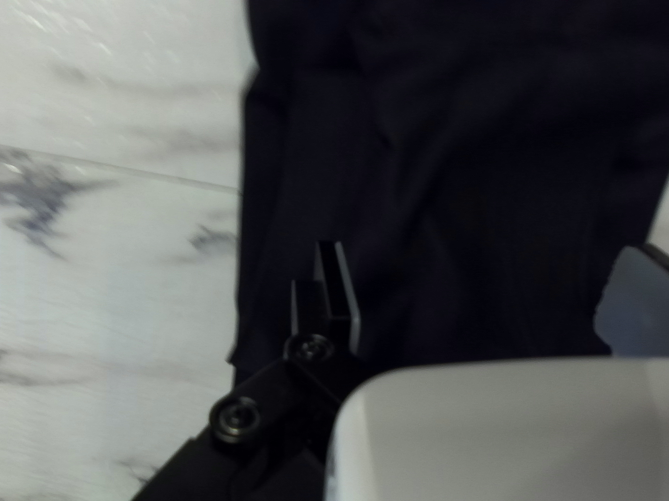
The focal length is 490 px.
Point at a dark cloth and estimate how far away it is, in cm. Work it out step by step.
Pixel: (488, 139)
Opposite edges: (242, 191), (662, 191)
Size in the image = 662 − 242 = 420 px
Physical size ≈ 18.4 cm
Depth = focal length × physical size / size in the image = 490 × 18.4 / 420 = 21.5 cm
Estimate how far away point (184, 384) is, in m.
0.280
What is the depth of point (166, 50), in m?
0.210
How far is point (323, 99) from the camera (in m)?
0.209
